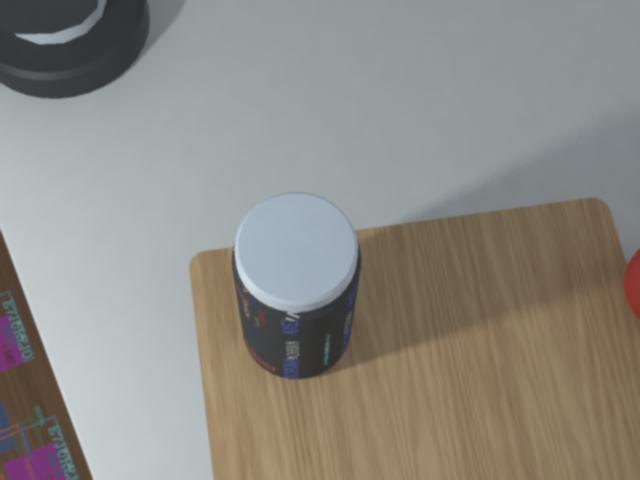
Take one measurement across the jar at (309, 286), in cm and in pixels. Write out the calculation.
Physical size: about 7.1 cm
Edges: (235, 286), (357, 286)
Size in pixels = 357 - 235 = 122 px
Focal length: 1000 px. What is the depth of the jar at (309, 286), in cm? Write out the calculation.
Depth = focal length * physical size / size in pixels = 1000 * 7.1 / 122 = 58.2 cm
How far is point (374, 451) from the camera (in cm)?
67.4
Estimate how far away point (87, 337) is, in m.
0.703
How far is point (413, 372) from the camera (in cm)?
69.6
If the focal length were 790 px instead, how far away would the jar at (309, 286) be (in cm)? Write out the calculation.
Depth = focal length * physical size / size in pixels = 790 * 7.1 / 122 = 46.0 cm
